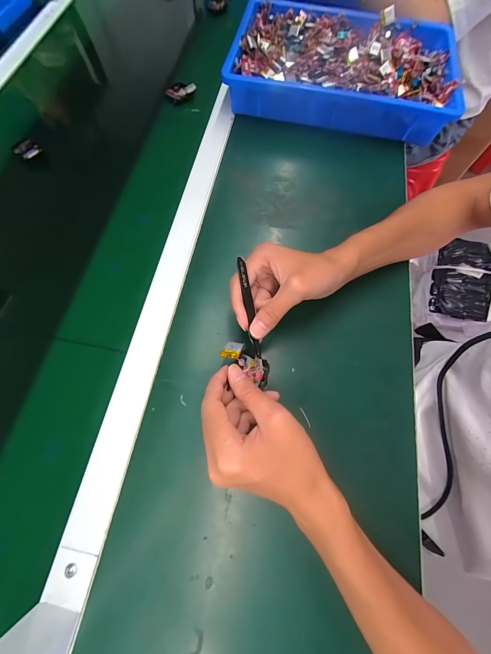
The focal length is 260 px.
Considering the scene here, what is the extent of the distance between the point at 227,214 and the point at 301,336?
20.7cm

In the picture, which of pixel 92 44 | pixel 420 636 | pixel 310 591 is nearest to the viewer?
pixel 420 636

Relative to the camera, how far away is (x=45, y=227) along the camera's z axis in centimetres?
182.0

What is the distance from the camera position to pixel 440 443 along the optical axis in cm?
38.5

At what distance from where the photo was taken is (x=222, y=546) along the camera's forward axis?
0.867ft

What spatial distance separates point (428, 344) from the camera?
462 millimetres

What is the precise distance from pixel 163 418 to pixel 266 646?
0.210 metres

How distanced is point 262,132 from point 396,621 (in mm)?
617

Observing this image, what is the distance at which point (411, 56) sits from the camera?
0.411 meters

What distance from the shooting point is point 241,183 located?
1.318ft

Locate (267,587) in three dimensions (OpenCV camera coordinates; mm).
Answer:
(20, 233, 251)

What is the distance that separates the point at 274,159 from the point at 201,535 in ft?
1.698

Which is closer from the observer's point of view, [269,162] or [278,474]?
[278,474]

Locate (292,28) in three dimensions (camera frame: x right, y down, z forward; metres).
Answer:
(0.082, -0.519, 0.433)

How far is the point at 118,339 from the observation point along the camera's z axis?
1.070 ft

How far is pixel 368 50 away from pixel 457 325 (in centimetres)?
62.1

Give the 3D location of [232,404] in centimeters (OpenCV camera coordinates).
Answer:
(-1.3, 7.5, 26.3)

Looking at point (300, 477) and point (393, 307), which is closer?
point (300, 477)

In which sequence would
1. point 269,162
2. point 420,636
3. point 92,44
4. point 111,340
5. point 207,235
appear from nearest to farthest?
point 420,636 → point 111,340 → point 207,235 → point 269,162 → point 92,44

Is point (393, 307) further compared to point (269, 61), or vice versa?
point (269, 61)

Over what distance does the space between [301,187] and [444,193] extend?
18.6 cm

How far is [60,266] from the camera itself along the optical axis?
2.003m

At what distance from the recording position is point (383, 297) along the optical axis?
1.138 feet
